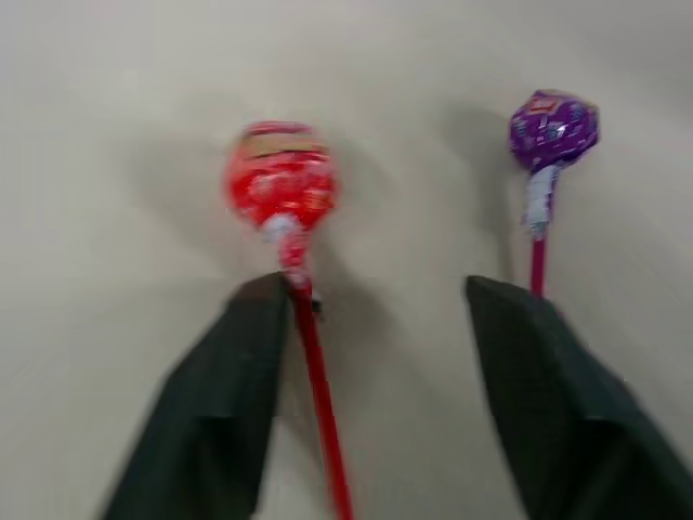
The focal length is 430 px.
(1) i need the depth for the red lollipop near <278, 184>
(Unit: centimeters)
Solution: 10.9cm.
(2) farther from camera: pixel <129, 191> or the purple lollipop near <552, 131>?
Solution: The purple lollipop near <552, 131>.
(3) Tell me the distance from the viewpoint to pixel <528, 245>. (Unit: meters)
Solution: 0.132m.
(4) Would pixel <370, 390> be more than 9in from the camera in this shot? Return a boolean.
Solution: False
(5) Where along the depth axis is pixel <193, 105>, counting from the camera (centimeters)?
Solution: 11.9cm.
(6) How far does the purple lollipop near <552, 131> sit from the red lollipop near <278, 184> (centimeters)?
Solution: 8.7cm.
